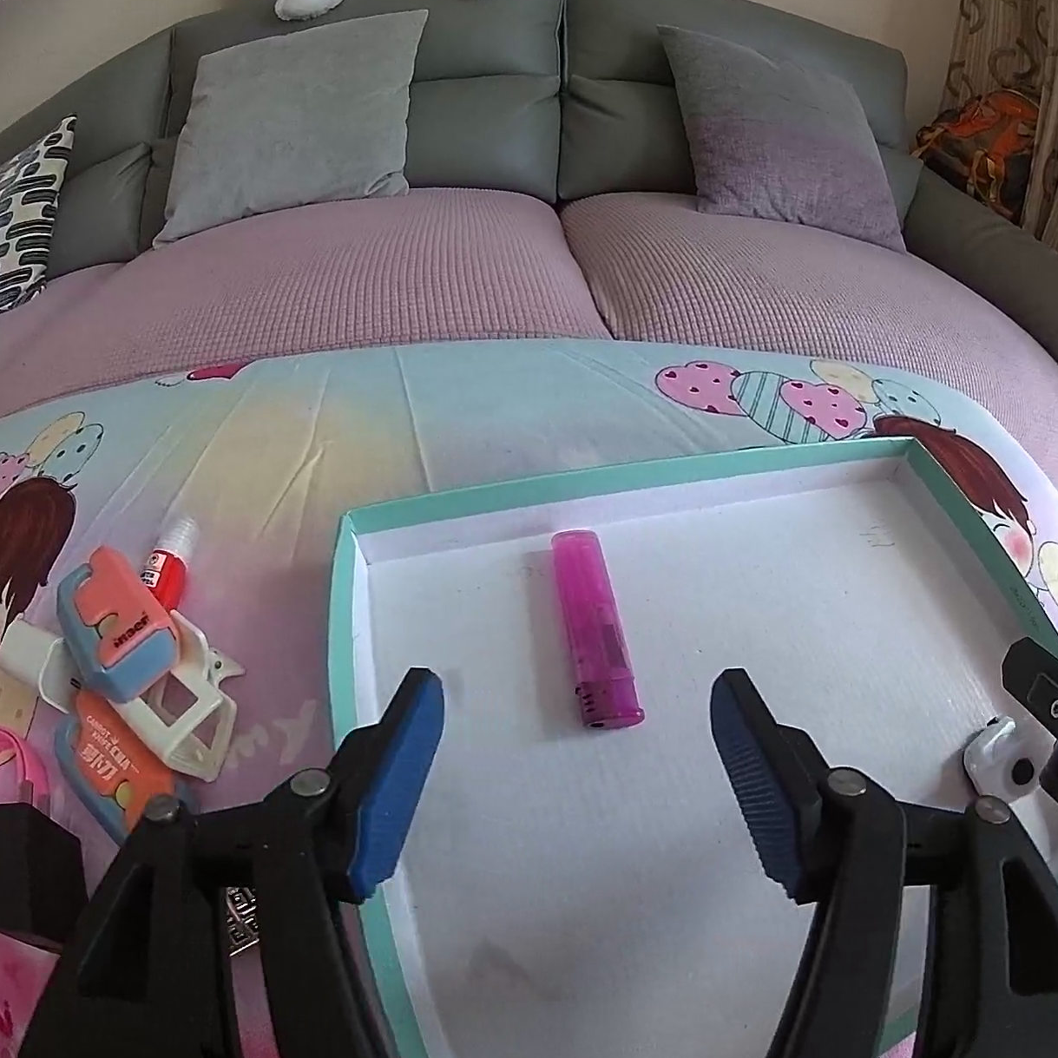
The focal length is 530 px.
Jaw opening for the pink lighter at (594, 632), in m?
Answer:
0.020 metres
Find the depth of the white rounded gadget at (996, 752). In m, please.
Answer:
0.155 metres
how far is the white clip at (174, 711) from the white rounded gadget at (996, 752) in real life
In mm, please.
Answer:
312 millimetres
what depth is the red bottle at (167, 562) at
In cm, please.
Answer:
18.2 centimetres
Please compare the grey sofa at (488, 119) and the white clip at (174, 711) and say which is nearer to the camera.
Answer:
The white clip
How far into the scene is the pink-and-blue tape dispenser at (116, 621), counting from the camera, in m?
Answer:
0.133 metres
